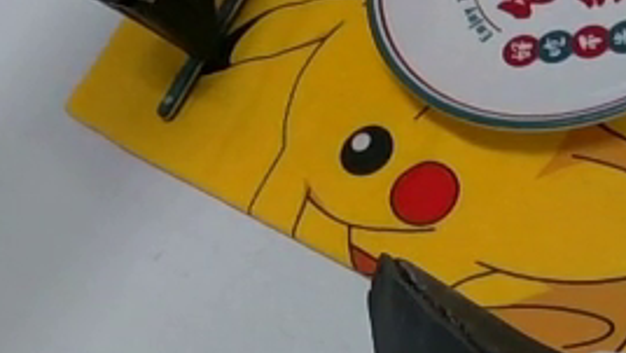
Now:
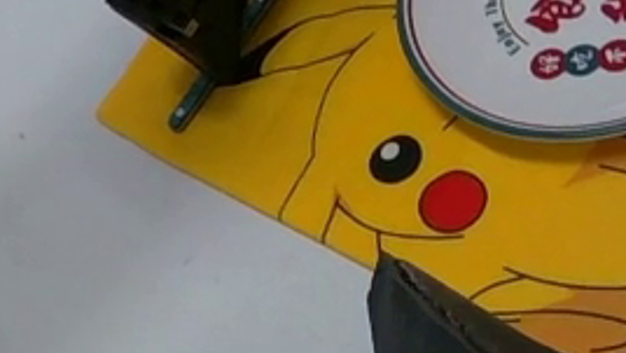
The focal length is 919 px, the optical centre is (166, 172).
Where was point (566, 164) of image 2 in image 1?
[539, 155]
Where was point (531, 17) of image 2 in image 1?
[503, 2]
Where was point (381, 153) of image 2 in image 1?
[352, 144]
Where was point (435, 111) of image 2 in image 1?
[406, 100]
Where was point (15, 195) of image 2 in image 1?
out of view
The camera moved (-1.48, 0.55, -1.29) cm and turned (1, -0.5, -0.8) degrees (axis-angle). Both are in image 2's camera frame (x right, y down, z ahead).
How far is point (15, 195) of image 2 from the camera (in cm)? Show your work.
Match in image 1: out of view, so can't triangulate
Estimated depth ≈ 67.7 cm
